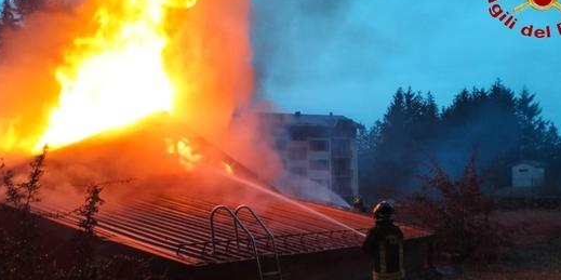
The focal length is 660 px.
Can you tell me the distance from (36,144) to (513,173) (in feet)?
161

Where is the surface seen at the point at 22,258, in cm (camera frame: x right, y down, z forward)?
(-229, 105, 577)

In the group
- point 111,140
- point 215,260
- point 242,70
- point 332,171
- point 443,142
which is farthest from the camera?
point 443,142

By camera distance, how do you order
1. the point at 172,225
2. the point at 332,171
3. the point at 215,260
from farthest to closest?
1. the point at 332,171
2. the point at 172,225
3. the point at 215,260

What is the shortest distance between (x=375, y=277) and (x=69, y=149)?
317 inches

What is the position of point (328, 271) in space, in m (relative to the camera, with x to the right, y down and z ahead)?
(0.76, 2.11, 10.64)

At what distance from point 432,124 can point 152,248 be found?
58207 millimetres

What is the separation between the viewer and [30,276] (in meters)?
5.68

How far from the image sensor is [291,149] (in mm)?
46820

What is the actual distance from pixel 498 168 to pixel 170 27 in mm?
46750

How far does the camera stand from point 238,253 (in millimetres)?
9246

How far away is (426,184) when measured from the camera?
59.8ft

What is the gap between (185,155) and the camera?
15.0 m

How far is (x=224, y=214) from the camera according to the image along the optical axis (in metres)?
11.5

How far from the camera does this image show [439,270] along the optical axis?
550 inches

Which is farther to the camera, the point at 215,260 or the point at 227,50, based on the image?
the point at 227,50

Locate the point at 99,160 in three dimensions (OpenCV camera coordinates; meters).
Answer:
(-3.82, 0.44, 13.79)

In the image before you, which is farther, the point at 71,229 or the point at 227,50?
the point at 227,50

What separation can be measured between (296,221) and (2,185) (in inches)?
201

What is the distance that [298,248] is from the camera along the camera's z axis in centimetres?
1014

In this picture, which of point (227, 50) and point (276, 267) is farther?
point (227, 50)

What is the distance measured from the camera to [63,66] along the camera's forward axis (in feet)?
50.7

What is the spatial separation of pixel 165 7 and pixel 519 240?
1246 cm
